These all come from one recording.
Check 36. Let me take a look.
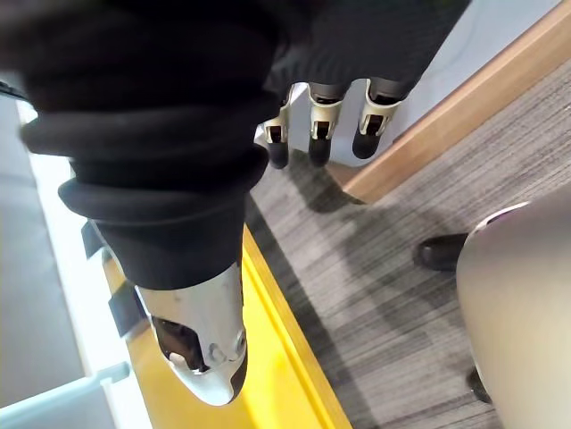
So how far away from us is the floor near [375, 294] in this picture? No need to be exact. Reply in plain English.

The depth at the floor near [375, 294] is 61 centimeters.

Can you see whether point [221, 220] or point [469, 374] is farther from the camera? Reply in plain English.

Of the two, point [221, 220] and point [469, 374], the farther is point [469, 374].

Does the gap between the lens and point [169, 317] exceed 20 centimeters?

Nope

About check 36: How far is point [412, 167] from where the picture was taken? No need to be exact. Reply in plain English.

Measured from the camera, point [412, 167] is 54 centimeters away.

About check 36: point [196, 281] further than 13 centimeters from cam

Nope

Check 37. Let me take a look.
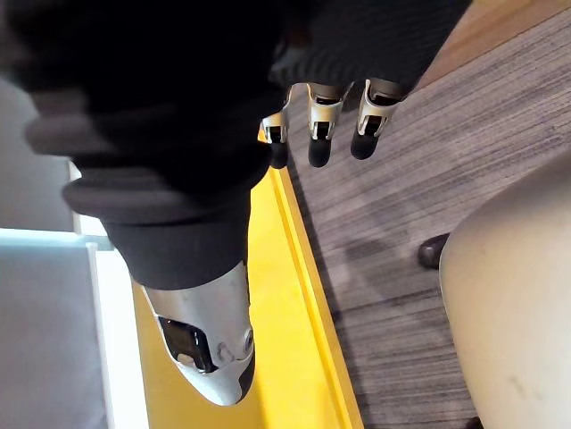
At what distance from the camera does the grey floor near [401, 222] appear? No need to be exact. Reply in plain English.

The estimated depth of the grey floor near [401, 222] from the camera is 59 centimeters.

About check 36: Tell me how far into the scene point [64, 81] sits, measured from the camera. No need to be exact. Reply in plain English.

The camera's distance to point [64, 81] comes out to 4 centimeters.

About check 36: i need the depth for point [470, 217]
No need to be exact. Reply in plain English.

The camera's distance to point [470, 217] comes out to 53 centimeters.

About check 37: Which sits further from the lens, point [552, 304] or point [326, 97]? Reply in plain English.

Of point [326, 97] and point [552, 304], the more distant from the viewpoint is point [326, 97].

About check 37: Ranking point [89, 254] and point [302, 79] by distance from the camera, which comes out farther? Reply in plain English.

Given point [89, 254] and point [302, 79], the farther one from the lens is point [89, 254].

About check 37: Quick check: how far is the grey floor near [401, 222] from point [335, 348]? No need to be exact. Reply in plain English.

Measured point to point, the grey floor near [401, 222] and point [335, 348] are 30 centimeters apart.

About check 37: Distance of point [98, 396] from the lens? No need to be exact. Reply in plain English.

The depth of point [98, 396] is 78 centimeters.

